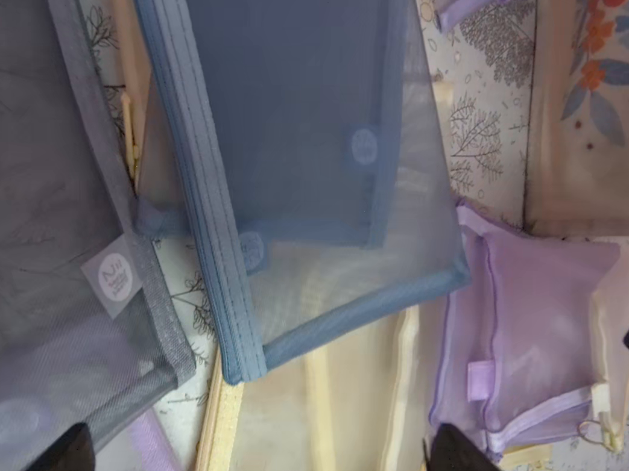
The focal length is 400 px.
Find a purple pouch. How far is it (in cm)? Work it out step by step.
Position in the image: (517, 371)
Edges: (498, 454), (536, 239)
Span in pixels = sqrt((536 - 498)**2 + (454 - 239)**2) = 218 px
Physical span ~ 12.9 cm
Distance = focal length * physical span / span in pixels = 400 * 12.9 / 218 = 23.7 cm
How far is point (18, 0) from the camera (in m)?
0.14
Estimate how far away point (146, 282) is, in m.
0.16
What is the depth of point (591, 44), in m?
0.27
